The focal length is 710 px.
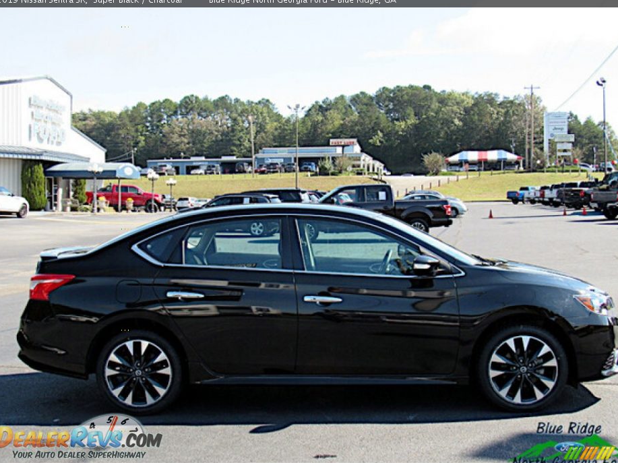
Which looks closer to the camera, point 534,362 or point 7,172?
point 534,362

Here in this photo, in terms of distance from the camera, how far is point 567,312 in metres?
5.48

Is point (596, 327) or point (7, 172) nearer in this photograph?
point (596, 327)

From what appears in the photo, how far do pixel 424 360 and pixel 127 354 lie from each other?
2281 mm

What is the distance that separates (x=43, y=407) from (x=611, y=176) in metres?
48.7

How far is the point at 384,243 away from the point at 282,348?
114 cm

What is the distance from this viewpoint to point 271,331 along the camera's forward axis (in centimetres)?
543

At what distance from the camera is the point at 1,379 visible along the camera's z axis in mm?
6657

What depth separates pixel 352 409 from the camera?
5715 millimetres

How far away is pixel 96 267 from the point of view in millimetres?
5673

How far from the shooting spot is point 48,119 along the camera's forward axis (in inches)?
1806

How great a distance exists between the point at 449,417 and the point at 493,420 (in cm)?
32

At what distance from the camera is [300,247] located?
18.4 ft

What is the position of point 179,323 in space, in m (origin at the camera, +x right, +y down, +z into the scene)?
(-0.99, 0.70, 5.47)

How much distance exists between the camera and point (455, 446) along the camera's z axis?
15.8 ft

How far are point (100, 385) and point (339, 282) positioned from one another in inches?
79.8

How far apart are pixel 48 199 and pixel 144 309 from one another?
43.4m

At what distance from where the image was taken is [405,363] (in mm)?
5427

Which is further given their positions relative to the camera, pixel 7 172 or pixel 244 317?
pixel 7 172

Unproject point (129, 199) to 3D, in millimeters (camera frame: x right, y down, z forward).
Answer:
(-12663, -2228, 50343)

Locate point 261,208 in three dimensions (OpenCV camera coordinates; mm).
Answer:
(-387, -185, 5791)
